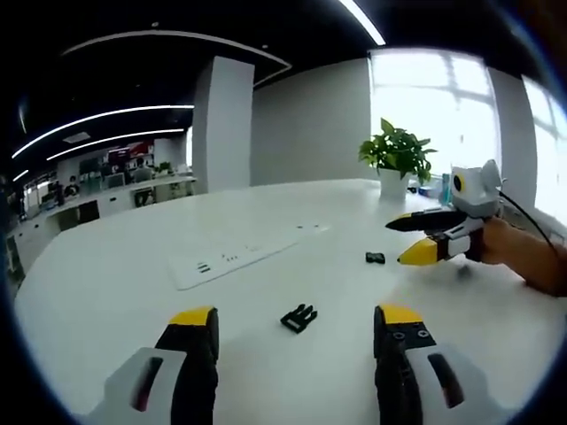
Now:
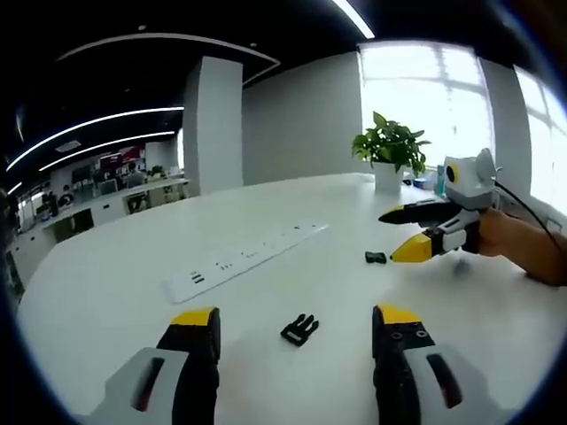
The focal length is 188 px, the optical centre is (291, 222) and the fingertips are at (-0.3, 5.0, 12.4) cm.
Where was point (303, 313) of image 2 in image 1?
[302, 303]
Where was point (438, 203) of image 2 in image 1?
[444, 211]
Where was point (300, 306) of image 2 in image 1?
[301, 298]
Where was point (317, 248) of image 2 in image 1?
[320, 247]
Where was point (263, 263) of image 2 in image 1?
[267, 258]
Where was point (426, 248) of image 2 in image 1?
[432, 252]
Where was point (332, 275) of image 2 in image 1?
[333, 272]
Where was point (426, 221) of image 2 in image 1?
[432, 229]
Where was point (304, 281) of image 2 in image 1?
[305, 275]
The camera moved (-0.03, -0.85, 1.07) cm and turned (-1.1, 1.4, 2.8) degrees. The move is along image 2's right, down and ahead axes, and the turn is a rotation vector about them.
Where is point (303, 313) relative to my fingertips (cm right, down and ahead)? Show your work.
In image 1: (302, 303)
Lens distortion: too large to triangulate
Estimated depth ≈ 16.0 cm
Right of the camera ≈ 1.0 cm
Down from the camera ≈ 8.4 cm
Offset = (right, down, depth) - fingertips = (1.0, 8.4, 16.0) - (-0.3, 5.0, 12.4) = (1.3, 3.4, 3.6) cm
Is that point where the fingertips would close? no
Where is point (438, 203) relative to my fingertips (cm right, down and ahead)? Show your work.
In image 1: (444, 211)
Lens distortion: too large to triangulate
Estimated depth ≈ 21.2 cm
Right of the camera ≈ 21.3 cm
Down from the camera ≈ -2.8 cm
Offset = (right, down, depth) - fingertips = (21.3, -2.8, 21.2) - (-0.3, 5.0, 12.4) = (21.6, -7.8, 8.8) cm
Is that point where the fingertips would close? no
